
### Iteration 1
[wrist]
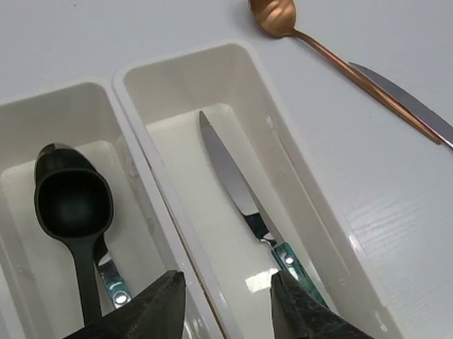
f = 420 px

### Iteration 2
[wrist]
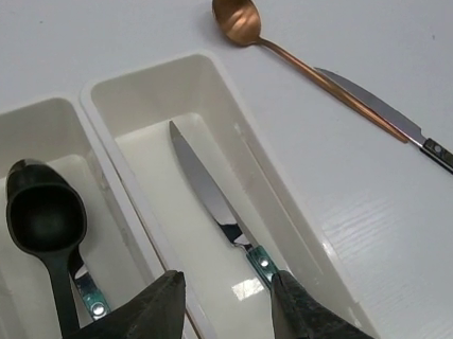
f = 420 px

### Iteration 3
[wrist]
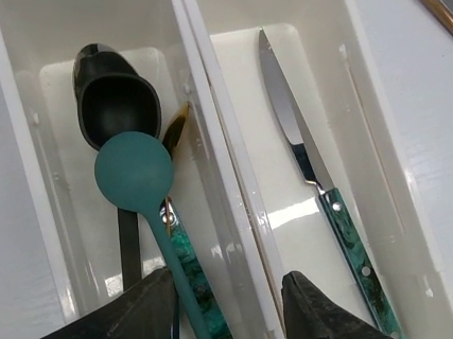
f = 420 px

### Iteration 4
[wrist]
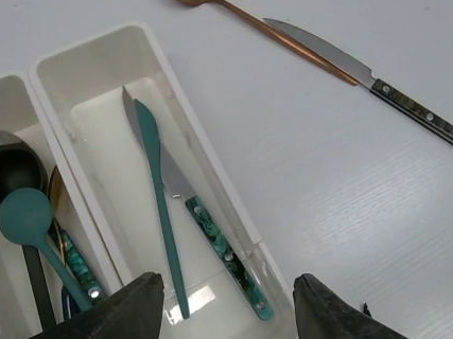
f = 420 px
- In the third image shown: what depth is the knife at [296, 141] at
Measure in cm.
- The depth is 27.6 cm.
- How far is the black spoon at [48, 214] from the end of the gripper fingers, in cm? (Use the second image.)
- 16.4 cm in a straight line.
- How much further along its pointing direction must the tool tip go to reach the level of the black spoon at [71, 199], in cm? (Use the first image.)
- Around 9.7 cm forward.
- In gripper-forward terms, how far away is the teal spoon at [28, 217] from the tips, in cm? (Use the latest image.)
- 11.6 cm along the approach axis.
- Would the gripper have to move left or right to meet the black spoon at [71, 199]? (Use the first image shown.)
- I'd say left.
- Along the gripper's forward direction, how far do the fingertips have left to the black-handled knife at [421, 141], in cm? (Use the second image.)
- 21.3 cm in the pointing direction.
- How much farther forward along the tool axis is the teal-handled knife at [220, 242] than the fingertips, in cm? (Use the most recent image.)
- About 12.0 cm along the axis.
